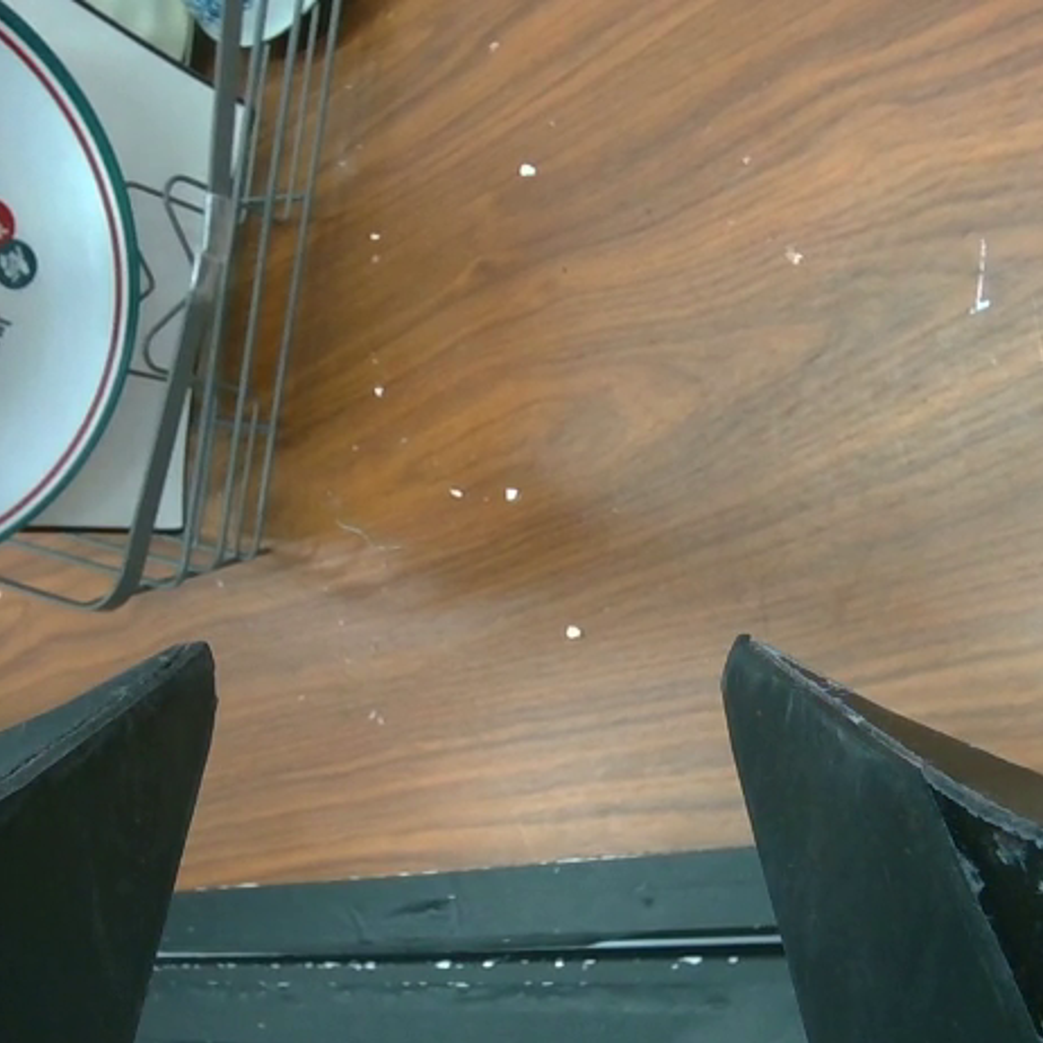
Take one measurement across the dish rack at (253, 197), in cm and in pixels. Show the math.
True span ~ 32.8 cm
Edges: (91, 608), (333, 56)
Apparent span = sqrt((333 - 91)**2 + (608 - 56)**2) = 603 px
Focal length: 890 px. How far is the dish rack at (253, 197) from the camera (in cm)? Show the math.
Depth = focal length * true span / apparent span = 890 * 32.8 / 603 = 48.4 cm
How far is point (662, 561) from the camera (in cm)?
34.4
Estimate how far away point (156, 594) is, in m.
0.492
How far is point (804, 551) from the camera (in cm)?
31.8
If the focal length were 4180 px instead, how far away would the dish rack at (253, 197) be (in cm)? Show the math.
Depth = focal length * true span / apparent span = 4180 * 32.8 / 603 = 227.4 cm
